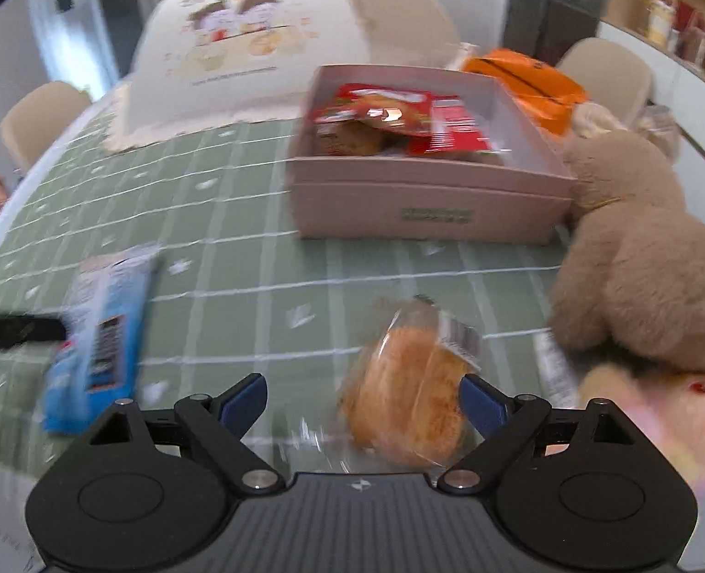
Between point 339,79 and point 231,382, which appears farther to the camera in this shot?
point 339,79

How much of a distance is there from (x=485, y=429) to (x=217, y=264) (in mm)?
206

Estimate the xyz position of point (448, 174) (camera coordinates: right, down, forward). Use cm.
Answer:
(5.8, -6.9, 19.7)

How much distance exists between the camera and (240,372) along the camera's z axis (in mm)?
187

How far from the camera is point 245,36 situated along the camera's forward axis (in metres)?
0.334

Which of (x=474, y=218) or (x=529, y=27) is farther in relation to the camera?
(x=529, y=27)

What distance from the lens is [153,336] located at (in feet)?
0.659

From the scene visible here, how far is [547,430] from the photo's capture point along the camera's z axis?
0.246ft

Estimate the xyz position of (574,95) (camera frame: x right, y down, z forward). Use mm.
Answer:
(242, -214, 275)

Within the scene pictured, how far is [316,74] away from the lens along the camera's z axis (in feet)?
0.931

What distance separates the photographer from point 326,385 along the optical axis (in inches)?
7.13

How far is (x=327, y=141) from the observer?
10.64 inches

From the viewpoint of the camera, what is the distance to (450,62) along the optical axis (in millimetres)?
519

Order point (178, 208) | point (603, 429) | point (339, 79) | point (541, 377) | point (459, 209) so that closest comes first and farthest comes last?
1. point (603, 429)
2. point (541, 377)
3. point (459, 209)
4. point (178, 208)
5. point (339, 79)

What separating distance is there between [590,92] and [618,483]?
1194mm

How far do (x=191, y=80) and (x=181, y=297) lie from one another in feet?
1.052

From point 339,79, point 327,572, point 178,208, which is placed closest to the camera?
point 327,572

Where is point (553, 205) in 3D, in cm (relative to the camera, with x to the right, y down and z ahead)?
(14.0, -5.9, 20.6)

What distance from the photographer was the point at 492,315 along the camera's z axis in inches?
8.04

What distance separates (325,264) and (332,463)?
0.128m

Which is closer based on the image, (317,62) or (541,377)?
(541,377)

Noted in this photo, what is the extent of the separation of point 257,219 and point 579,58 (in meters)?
1.189

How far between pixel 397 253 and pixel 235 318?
0.117 metres
